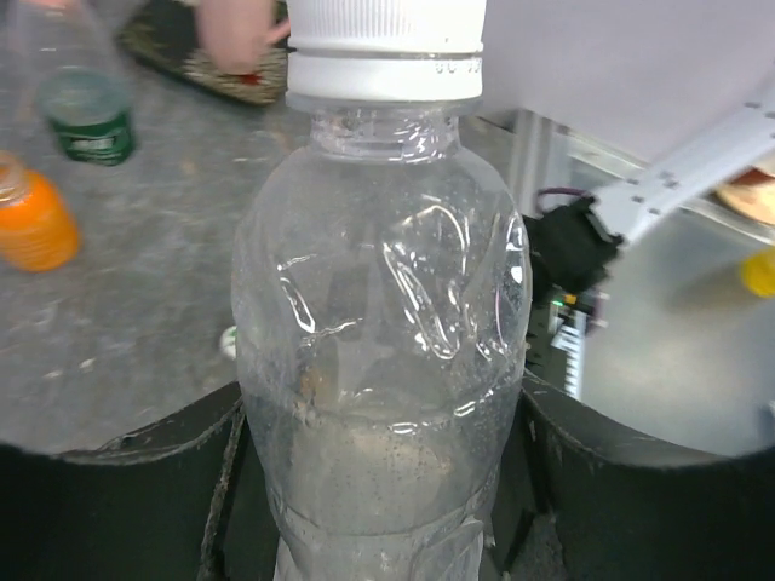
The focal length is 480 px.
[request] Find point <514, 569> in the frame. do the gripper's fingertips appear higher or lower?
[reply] The gripper's fingertips are higher in the frame.
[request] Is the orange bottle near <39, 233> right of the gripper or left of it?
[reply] Left, no doubt.
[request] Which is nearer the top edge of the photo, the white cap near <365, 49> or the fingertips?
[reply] The white cap near <365, 49> is closer to the top edge than the fingertips.
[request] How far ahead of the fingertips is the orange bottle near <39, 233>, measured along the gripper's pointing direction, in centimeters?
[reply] That'd be 20.1 centimeters.
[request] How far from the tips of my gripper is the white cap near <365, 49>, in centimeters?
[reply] About 10.1 centimeters.
